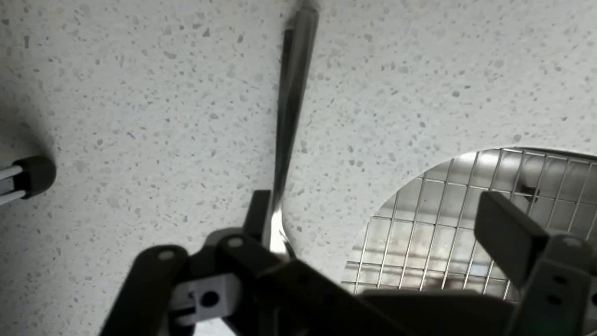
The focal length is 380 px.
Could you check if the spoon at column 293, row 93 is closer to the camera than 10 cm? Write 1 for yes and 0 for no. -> 0
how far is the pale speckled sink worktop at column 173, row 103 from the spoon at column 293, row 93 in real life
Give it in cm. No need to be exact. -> 6 cm
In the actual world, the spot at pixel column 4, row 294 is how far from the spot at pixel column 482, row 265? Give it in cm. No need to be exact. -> 47 cm
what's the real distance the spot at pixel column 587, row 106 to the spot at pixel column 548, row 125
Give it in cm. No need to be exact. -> 2 cm
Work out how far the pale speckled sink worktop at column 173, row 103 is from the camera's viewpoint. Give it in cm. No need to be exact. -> 20 cm
